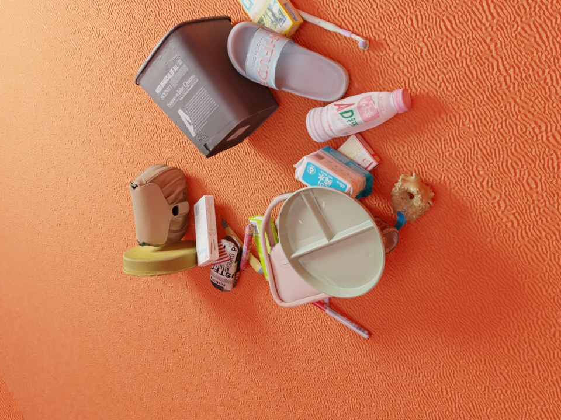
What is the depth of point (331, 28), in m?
0.994
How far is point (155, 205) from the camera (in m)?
1.278
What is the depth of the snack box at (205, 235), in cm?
129.0
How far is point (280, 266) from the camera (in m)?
1.068
